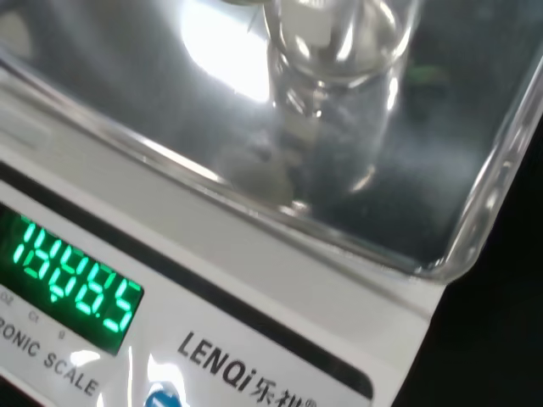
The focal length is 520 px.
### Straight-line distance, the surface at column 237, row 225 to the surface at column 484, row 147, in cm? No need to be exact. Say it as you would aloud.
Eight centimetres.

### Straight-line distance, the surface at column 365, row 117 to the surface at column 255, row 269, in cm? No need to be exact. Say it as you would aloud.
Six centimetres.

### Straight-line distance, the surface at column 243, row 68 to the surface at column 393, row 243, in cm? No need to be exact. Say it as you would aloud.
Eight centimetres.

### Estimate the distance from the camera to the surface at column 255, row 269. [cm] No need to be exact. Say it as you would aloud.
Sixteen centimetres.

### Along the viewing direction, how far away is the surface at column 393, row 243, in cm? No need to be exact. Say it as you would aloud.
Fifteen centimetres.

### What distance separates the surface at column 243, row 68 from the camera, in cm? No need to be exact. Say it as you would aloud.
Seventeen centimetres.

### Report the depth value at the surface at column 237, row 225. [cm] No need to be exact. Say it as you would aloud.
Seventeen centimetres.

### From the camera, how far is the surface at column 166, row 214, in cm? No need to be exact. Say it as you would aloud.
Seventeen centimetres.

